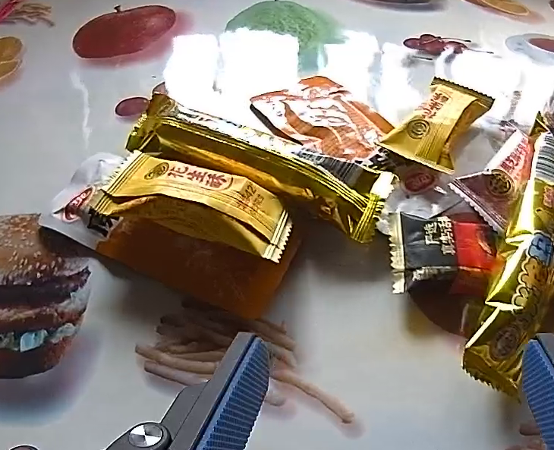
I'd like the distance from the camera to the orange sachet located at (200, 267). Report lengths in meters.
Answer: 0.182m
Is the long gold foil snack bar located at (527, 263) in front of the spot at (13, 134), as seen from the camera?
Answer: Yes
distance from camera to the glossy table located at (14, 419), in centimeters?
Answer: 15.1cm
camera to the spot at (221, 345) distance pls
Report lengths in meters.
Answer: 0.170m
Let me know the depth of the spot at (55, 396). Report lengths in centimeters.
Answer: 15.7cm
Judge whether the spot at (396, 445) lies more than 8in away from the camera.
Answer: No
